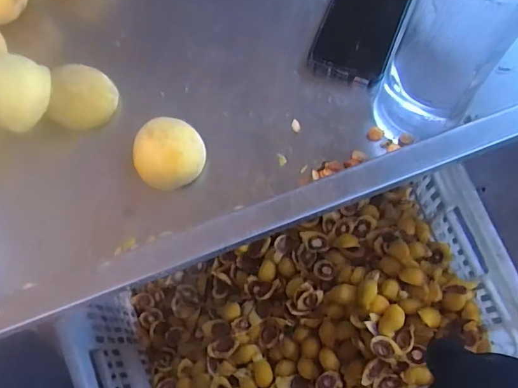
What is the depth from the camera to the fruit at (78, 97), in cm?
43.0
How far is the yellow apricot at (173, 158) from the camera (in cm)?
41.9
